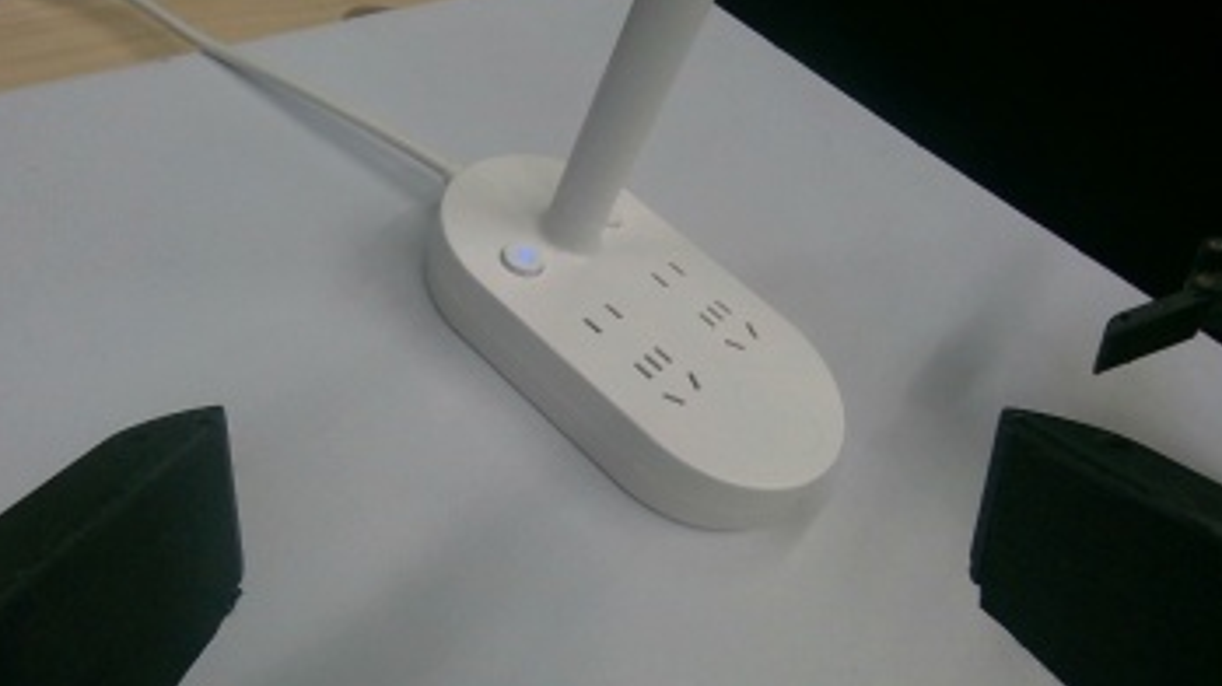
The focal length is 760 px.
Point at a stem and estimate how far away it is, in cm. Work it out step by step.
Position in the image: (618, 103)
Edges: (598, 82), (655, 110)
Span in pixels = √((655 − 598)² + (110 − 82)²) = 64 px
True span ≈ 2.0 cm
Distance from the camera = focal length × true span ÷ span in pixels = 760 × 2.0 ÷ 64 = 23.8 cm
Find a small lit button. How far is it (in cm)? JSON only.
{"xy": [523, 260], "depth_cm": 27.6}
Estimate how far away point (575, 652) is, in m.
0.228
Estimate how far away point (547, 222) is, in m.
0.287
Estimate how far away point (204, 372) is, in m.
0.247
